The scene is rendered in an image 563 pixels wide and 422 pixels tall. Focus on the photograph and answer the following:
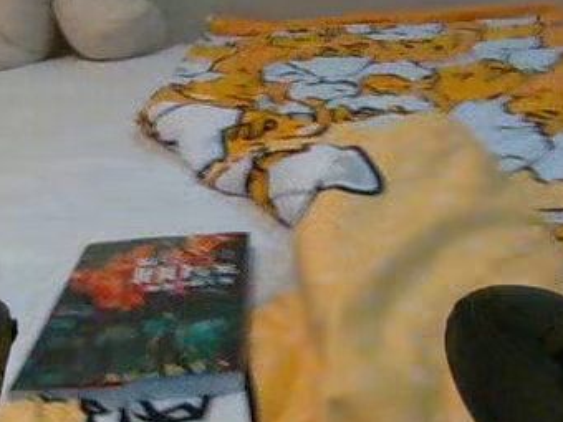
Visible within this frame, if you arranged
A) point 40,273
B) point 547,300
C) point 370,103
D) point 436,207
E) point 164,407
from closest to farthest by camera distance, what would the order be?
point 547,300 → point 164,407 → point 436,207 → point 40,273 → point 370,103

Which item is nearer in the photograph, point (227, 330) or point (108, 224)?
point (227, 330)

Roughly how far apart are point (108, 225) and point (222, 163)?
144 millimetres

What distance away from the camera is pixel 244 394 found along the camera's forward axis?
35.2 centimetres

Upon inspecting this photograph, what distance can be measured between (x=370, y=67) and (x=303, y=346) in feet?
2.341

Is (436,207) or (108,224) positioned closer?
(436,207)

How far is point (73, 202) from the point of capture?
64.9 centimetres

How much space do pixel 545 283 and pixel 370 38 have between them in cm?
88.6

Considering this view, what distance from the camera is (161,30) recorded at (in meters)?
1.288

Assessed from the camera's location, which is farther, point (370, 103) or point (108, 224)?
point (370, 103)

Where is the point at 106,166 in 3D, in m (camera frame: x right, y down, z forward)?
(-0.195, -0.050, 0.735)

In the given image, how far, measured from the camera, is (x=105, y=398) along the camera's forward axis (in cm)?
35.1

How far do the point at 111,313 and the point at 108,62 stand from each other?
2.919 ft

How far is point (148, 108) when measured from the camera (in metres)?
0.856

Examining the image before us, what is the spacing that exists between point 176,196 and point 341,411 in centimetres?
39.1

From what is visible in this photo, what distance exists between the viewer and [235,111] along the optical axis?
760 mm

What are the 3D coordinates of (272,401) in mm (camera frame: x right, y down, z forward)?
(-5, 99, 345)

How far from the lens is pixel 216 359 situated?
0.375 meters

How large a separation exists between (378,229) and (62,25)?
1.057 m

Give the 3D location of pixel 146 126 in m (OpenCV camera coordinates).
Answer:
(-0.166, -0.103, 0.817)

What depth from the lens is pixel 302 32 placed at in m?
1.274

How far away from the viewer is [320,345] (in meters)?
0.327

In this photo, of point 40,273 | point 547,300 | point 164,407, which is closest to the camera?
point 547,300
